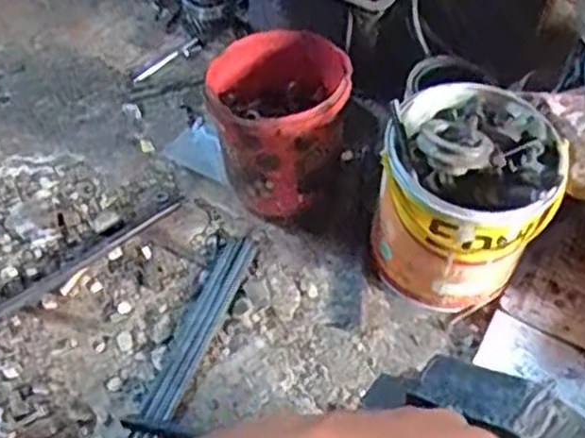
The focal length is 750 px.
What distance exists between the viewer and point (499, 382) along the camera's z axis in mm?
452

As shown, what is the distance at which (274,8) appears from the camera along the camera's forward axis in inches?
40.59

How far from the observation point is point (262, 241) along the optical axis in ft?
2.925

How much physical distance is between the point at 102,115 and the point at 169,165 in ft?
0.420

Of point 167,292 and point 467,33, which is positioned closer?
point 167,292

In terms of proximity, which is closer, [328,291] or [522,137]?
[522,137]

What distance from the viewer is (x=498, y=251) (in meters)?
0.778

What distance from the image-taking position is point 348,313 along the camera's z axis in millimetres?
861

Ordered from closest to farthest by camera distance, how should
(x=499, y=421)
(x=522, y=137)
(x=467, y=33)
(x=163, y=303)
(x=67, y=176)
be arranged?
(x=499, y=421) → (x=522, y=137) → (x=163, y=303) → (x=67, y=176) → (x=467, y=33)

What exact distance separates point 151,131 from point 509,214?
1.618 ft

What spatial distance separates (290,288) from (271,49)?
0.909ft

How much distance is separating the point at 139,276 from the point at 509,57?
624mm

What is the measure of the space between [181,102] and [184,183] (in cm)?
14.5

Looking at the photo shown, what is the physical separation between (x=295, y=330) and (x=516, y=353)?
0.244m

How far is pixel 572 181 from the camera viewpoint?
0.784 meters

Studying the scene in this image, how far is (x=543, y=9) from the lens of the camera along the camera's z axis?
1.056 m

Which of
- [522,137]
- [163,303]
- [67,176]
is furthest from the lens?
[67,176]

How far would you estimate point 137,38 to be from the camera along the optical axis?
1.090 metres

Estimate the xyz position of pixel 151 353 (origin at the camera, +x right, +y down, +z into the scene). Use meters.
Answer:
(-0.149, 0.143, 0.798)

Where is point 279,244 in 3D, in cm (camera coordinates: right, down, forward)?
(-1.6, 3.1, 89.0)

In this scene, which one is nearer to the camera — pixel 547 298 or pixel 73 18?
pixel 547 298

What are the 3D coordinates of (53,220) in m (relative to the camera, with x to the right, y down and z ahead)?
(-0.287, 0.002, 0.902)

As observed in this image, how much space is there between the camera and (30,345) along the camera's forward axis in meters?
0.814
